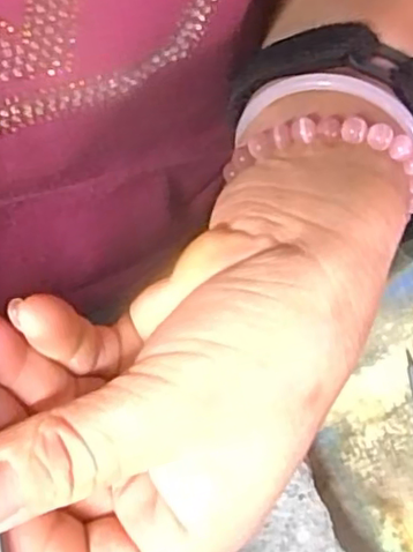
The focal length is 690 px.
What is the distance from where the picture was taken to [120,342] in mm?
204

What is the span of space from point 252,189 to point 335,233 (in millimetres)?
35

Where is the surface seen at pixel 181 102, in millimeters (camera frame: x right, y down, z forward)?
(-9, -64, 255)

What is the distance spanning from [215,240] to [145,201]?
0.145m

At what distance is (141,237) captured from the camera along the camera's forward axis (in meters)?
0.343

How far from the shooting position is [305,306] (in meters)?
0.169

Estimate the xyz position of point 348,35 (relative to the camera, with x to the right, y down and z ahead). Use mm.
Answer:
(47, -79, 225)

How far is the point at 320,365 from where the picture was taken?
168 mm

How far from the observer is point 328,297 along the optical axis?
17.1 centimetres

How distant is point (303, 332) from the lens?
0.167 meters

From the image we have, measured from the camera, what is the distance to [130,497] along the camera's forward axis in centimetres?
18.3

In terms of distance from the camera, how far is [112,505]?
18.8 centimetres

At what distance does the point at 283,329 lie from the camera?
6.52 inches

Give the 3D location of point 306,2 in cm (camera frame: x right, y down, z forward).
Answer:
(3.7, -10.0, 25.3)
